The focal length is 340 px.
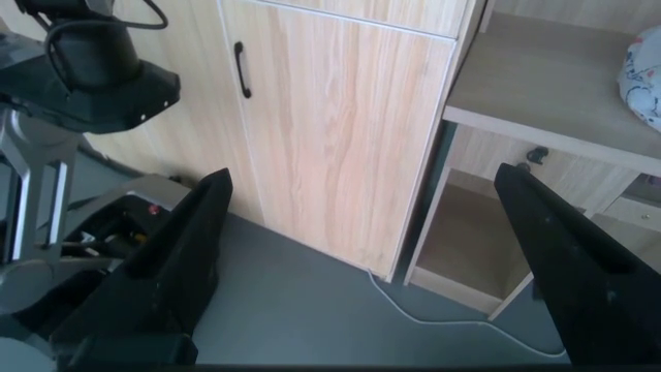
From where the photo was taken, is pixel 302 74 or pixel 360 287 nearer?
pixel 302 74

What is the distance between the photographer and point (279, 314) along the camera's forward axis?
104.0 centimetres

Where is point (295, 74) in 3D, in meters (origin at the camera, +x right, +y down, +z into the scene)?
(-0.067, -0.242, 0.666)

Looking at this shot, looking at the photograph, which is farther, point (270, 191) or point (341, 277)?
point (341, 277)

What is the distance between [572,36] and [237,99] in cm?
76.8

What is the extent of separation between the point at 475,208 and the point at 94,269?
3.775ft

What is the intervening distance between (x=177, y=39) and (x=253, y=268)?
0.71m

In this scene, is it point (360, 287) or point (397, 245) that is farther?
point (360, 287)

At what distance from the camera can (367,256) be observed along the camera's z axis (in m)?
1.00

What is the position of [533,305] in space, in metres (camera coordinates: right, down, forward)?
(0.646, 0.339, 1.074)

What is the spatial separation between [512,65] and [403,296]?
72.3 centimetres

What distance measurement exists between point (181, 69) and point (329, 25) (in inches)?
16.11

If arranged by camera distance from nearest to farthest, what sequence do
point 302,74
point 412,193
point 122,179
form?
1. point 302,74
2. point 412,193
3. point 122,179

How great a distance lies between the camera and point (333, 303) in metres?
1.06

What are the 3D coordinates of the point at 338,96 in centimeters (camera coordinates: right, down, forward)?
(1.7, -19.8, 66.1)

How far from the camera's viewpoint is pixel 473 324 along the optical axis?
1.03 metres

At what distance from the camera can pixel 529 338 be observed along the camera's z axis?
1015 millimetres

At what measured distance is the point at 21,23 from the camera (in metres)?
0.94

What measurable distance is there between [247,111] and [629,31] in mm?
879

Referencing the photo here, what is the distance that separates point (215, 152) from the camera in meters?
0.96

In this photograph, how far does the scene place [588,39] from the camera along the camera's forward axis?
73.5cm

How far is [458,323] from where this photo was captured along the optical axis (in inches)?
40.72

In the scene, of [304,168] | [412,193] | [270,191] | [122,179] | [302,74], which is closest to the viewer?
[302,74]
